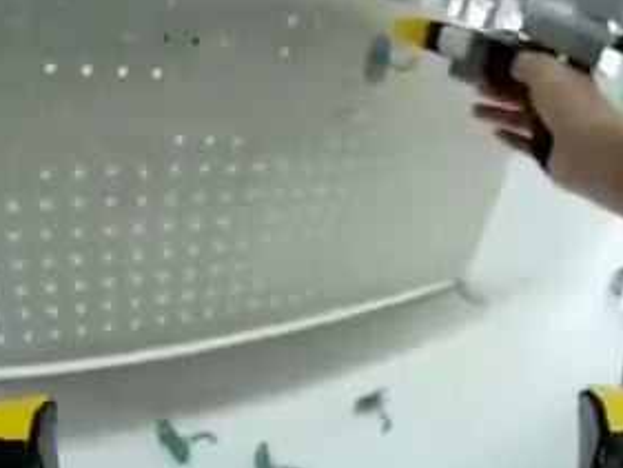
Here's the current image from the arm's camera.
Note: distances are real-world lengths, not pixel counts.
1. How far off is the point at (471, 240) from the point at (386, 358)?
10.0 inches
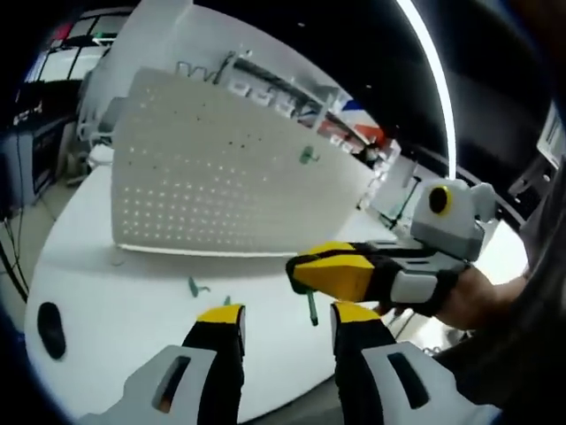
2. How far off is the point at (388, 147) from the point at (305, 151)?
192.2 inches
